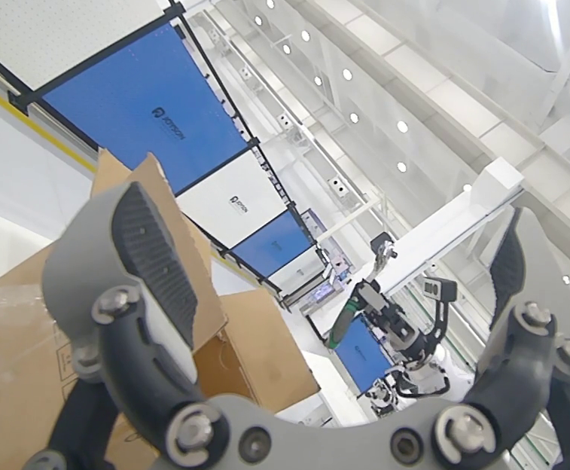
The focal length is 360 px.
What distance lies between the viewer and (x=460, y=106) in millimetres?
5669

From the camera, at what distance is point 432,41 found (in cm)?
571.6

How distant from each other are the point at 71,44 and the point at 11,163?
0.795 m

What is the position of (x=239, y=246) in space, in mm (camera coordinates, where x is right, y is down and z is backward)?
(-574, 143, -4761)

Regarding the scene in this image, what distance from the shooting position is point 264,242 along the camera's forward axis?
4.975m

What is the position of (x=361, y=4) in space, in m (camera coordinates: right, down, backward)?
(1.461, -4.503, -6.403)

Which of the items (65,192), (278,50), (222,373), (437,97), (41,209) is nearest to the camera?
(222,373)

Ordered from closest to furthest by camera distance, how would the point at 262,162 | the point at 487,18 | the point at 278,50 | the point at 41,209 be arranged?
1. the point at 41,209
2. the point at 262,162
3. the point at 487,18
4. the point at 278,50

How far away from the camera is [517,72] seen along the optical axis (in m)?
4.858

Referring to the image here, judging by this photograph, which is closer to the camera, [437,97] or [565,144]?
[565,144]

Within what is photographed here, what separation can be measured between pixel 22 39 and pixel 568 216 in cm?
656.4

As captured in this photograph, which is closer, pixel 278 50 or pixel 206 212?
pixel 206 212

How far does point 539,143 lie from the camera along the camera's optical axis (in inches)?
209.47

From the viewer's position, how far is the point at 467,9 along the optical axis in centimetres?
486.2

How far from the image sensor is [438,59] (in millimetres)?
5895

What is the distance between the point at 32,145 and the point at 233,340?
219.9 centimetres

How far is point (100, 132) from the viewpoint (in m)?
2.657

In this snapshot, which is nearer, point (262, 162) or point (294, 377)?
point (294, 377)

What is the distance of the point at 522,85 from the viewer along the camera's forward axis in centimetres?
493.3

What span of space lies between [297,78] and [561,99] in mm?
5597

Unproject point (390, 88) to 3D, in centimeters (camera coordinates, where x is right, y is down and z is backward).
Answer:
(201.1, -280.5, -647.4)

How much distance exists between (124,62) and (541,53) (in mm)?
5330

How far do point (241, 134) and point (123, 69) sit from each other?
46.32 inches
